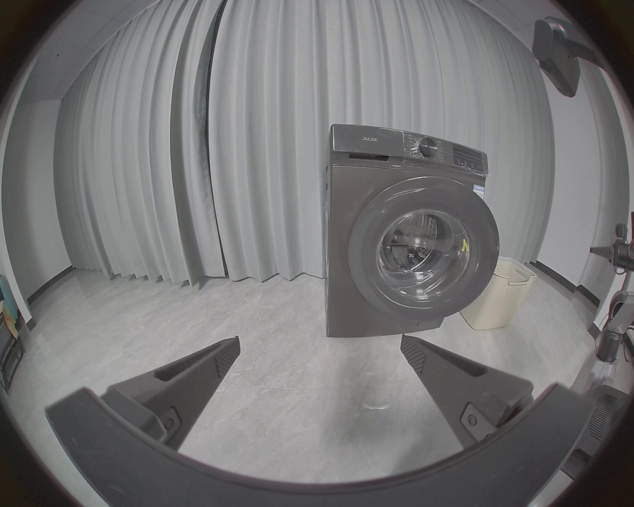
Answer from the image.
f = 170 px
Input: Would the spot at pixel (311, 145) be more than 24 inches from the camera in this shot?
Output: yep
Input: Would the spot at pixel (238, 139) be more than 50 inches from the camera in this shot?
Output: nope
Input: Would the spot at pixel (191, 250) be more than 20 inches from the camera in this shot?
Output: yep
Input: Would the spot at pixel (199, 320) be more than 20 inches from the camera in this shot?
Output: yep
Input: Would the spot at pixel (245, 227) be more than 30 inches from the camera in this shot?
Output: yep
